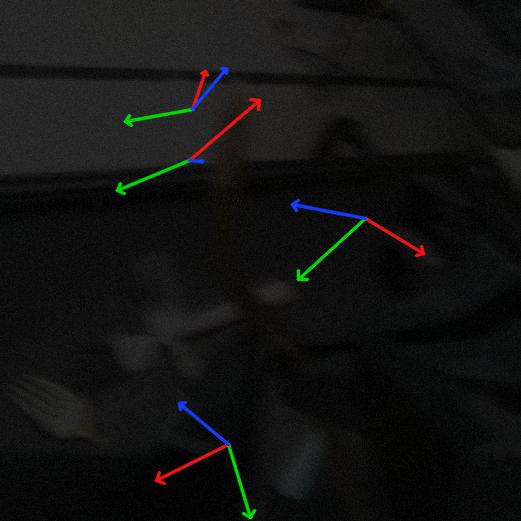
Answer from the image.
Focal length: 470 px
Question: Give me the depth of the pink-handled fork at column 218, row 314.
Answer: 36.3 cm

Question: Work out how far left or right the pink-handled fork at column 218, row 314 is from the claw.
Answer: Left 4.5 cm

